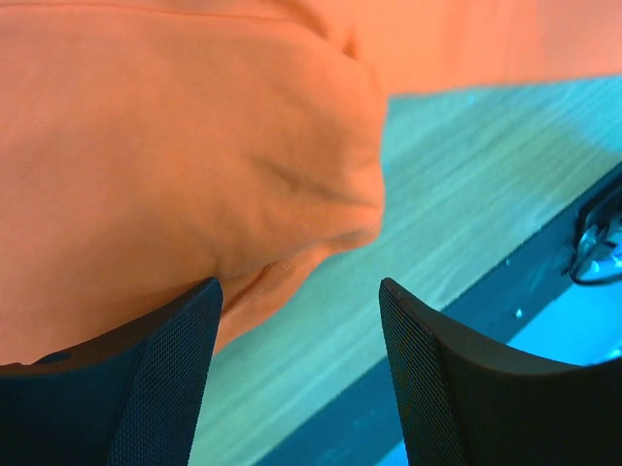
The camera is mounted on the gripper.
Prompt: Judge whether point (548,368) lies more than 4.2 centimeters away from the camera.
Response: yes

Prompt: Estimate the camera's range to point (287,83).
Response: 12.9 centimeters

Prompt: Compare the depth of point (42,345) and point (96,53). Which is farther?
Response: point (42,345)

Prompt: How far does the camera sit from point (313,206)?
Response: 15.7 centimeters

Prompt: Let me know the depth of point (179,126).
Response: 11.7 centimeters

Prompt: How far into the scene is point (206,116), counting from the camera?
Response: 12.0 centimeters

